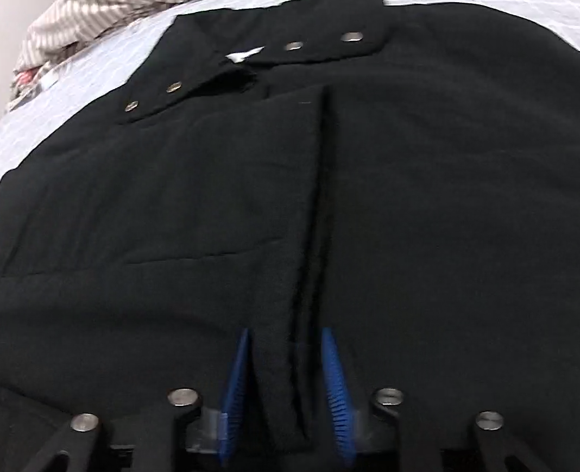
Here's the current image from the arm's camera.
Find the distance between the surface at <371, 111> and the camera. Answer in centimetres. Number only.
15.1
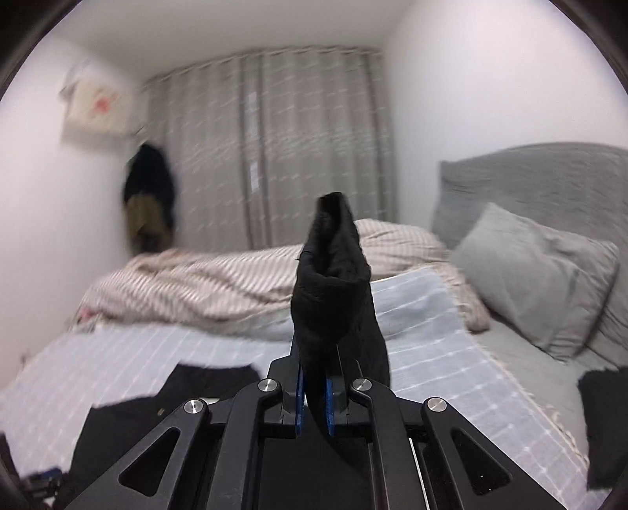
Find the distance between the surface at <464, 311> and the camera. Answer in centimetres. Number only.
59.9
